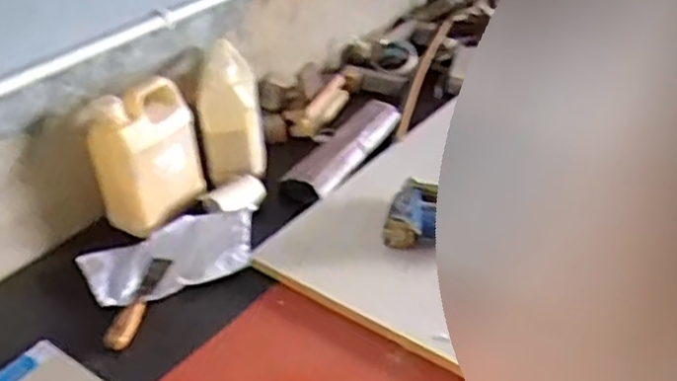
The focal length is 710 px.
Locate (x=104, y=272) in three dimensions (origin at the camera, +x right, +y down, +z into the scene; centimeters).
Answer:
(-34.7, 12.2, 105.4)

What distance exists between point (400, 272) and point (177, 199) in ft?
1.25

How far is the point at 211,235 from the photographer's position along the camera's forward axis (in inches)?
41.34

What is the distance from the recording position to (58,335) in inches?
37.69

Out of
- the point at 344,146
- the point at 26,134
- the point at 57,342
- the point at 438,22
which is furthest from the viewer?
the point at 438,22

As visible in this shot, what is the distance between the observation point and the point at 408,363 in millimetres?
893

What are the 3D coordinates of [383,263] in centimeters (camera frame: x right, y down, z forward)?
(7.2, 11.6, 113.7)

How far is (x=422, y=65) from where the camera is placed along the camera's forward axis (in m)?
1.72

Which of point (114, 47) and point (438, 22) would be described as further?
point (438, 22)

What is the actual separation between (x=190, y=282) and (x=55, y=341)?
19.3cm

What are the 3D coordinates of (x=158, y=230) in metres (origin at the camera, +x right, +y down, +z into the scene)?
(-0.282, 0.063, 1.113)

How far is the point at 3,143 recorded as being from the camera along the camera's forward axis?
40.14 inches

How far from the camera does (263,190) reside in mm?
1182

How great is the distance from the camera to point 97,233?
1.18m

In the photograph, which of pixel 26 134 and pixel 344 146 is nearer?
pixel 26 134

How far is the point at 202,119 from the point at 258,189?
0.15 metres

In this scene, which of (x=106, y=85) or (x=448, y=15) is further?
(x=448, y=15)

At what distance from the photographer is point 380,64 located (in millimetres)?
1694

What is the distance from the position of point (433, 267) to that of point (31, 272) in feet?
2.01

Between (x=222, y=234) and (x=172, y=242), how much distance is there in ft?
0.32

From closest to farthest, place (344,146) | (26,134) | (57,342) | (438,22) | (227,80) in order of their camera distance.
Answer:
(57,342) → (26,134) → (227,80) → (344,146) → (438,22)

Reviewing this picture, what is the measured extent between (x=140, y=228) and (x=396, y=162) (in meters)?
0.48

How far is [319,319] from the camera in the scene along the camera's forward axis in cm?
98.6
